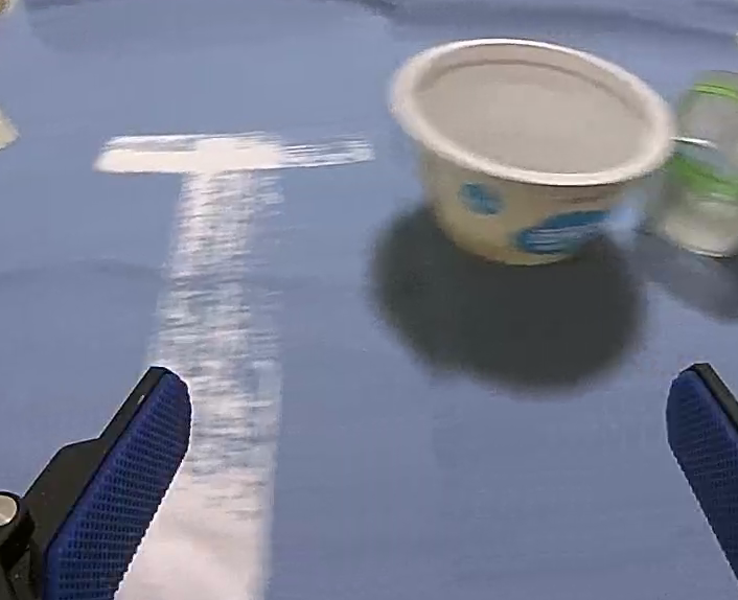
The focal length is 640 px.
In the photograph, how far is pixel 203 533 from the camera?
15.8 centimetres

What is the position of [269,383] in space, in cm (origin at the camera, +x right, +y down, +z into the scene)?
(-3.0, 2.5, 19.1)

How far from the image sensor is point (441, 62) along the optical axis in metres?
0.226

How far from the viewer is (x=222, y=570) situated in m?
0.152

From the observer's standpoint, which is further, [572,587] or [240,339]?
[240,339]

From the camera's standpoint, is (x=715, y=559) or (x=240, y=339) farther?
(x=240, y=339)

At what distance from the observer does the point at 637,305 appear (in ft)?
0.693

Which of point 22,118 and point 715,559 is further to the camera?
point 22,118

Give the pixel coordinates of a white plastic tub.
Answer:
(532, 166)

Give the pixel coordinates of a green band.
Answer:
(716, 184)

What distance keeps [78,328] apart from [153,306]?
0.090 feet

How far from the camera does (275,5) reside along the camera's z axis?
34.2cm

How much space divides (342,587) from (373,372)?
68mm

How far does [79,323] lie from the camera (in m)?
0.205

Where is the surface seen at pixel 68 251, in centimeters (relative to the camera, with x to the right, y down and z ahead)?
(-11.5, -1.5, 22.6)

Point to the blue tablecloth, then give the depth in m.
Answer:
(321, 353), 0.198 m

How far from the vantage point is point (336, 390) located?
19.0cm

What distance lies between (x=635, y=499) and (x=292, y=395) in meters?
0.103

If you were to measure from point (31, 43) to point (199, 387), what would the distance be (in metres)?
0.261

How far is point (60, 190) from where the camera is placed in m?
0.250
